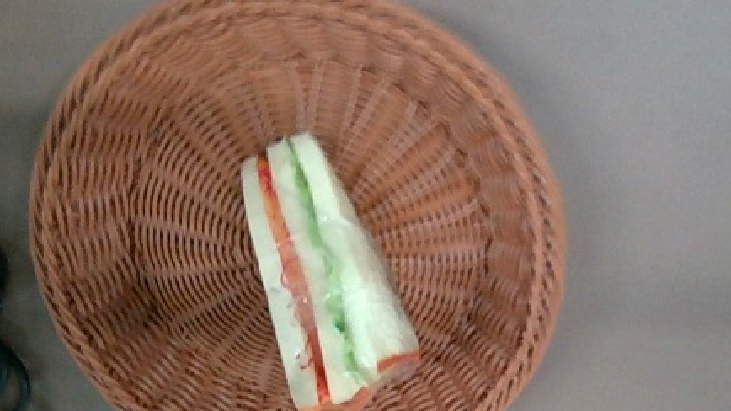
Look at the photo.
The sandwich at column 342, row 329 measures 63 millimetres across.
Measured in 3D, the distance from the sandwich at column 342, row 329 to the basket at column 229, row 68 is 163 millimetres.
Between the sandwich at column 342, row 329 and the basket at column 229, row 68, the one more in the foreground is the sandwich.
